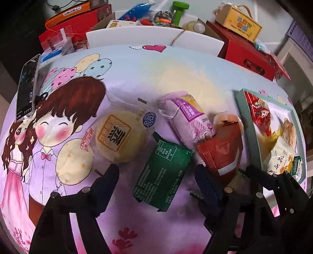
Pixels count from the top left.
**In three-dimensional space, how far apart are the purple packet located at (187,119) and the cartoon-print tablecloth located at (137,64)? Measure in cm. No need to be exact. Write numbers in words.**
fifteen centimetres

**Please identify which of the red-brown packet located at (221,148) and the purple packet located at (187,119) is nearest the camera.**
the red-brown packet

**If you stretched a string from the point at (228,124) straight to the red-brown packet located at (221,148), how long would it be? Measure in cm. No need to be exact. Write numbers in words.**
five centimetres

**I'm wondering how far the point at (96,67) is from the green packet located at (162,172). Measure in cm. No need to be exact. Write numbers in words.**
twenty-three centimetres

